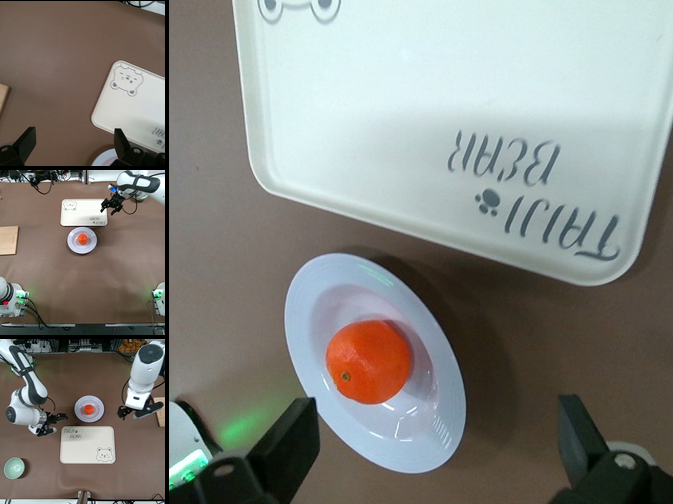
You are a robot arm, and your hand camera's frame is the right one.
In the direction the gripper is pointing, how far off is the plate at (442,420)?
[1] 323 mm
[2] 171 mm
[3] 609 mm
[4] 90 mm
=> 2
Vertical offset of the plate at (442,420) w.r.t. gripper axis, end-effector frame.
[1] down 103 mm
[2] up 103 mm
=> 1
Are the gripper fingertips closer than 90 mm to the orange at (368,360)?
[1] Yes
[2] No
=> 2
